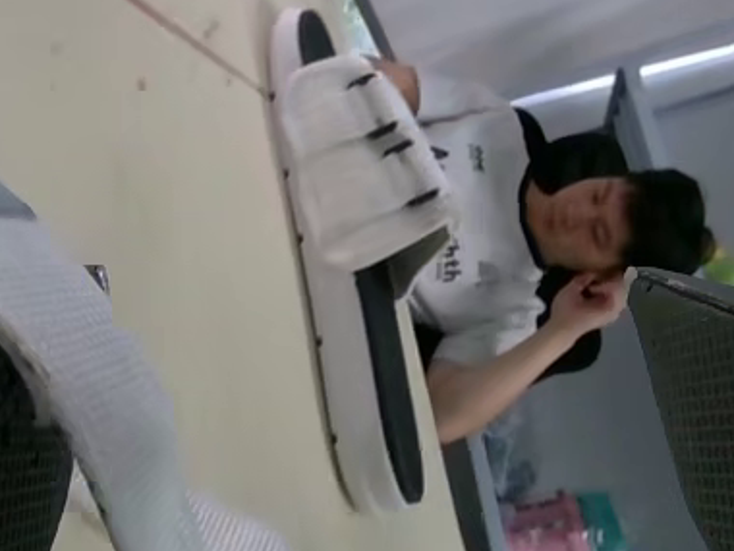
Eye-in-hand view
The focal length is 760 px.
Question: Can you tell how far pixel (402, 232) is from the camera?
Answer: 13.9 inches

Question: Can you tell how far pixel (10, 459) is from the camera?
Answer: 2.7 inches

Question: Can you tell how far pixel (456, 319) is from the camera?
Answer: 46.0 inches

